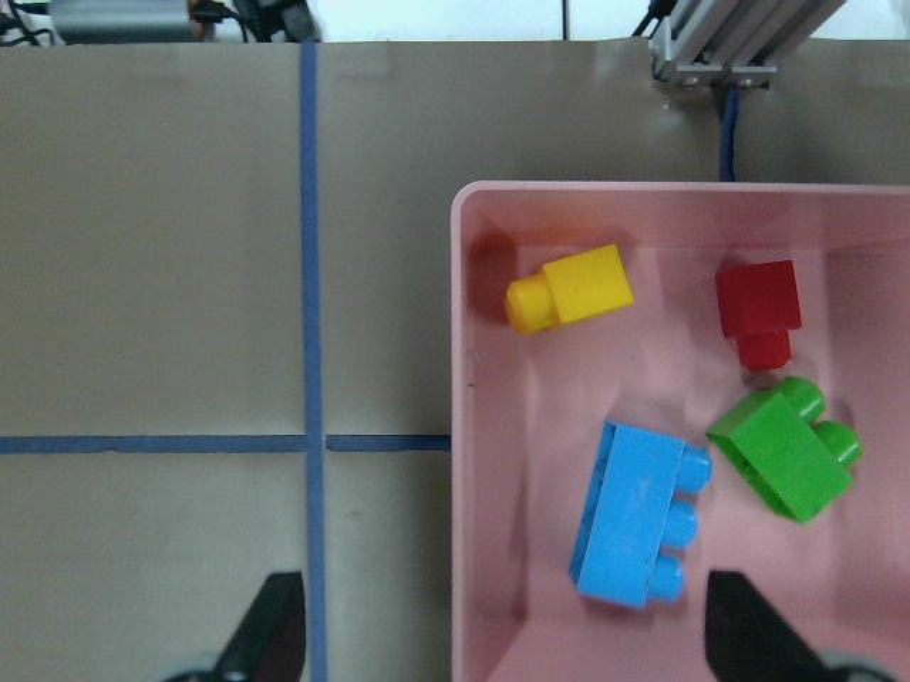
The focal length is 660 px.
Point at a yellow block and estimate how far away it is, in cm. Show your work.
Location: (583, 284)
Edge pixels: (506, 309), (623, 272)
Size in the image = √((623 - 506)² + (309 - 272)²) = 123 px
Actual size ≈ 6.4 cm
Distance = focal length · actual size / size in the image = 660 · 6.4 / 123 = 34.3 cm
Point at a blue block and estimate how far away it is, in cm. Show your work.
Location: (633, 515)
Edge pixels: (619, 602), (661, 435)
Size in the image = √((661 - 619)² + (602 - 435)²) = 172 px
Actual size ≈ 9.2 cm
Distance = focal length · actual size / size in the image = 660 · 9.2 / 172 = 35.3 cm
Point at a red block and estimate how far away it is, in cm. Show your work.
Location: (757, 294)
Edge pixels: (752, 264), (769, 368)
Size in the image = √((769 - 752)² + (368 - 264)²) = 105 px
Actual size ≈ 5.8 cm
Distance = focal length · actual size / size in the image = 660 · 5.8 / 105 = 36.5 cm
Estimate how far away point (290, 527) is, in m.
0.39
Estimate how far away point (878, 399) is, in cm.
38.7
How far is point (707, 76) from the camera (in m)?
0.38
